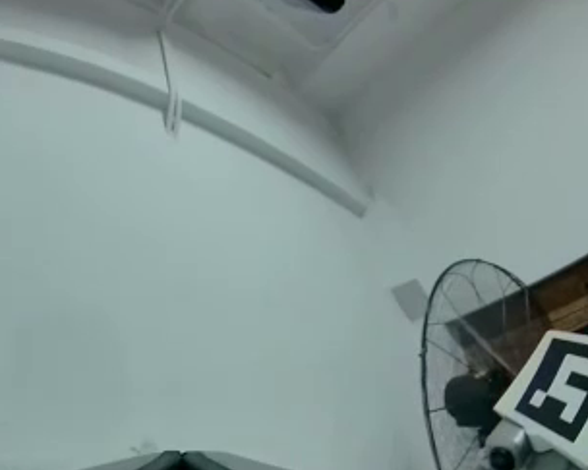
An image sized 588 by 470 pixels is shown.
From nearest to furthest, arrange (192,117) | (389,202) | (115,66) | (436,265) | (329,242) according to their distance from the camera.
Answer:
(115,66) → (192,117) → (329,242) → (436,265) → (389,202)

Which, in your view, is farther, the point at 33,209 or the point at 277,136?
the point at 277,136

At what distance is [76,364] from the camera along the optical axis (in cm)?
33.6

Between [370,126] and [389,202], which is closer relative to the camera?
[389,202]

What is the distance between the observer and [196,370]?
1.660 ft

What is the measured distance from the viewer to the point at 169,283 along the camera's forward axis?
57.3cm

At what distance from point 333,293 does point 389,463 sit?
0.629 m

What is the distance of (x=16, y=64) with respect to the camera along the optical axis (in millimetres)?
593

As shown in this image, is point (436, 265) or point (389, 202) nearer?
point (436, 265)

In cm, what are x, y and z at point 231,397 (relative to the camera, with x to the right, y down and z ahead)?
(-11.1, 33.0, 53.3)

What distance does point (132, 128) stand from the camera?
30.68 inches

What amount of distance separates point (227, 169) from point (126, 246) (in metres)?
0.547

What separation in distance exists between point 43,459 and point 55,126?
0.748 metres

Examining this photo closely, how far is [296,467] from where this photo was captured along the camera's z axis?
0.563 meters

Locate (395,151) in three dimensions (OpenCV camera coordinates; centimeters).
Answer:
(66.3, -53.8, 203.5)

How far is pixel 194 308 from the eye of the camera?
23.11 inches

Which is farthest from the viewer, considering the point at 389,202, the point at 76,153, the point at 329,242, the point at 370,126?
the point at 370,126

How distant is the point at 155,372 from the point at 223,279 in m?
0.306

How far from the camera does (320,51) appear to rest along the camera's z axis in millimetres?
2170

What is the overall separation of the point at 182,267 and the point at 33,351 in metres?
0.371

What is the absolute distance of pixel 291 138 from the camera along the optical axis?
4.919ft

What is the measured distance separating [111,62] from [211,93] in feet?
1.442

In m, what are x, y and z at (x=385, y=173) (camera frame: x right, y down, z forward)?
(0.587, -0.395, 2.012)
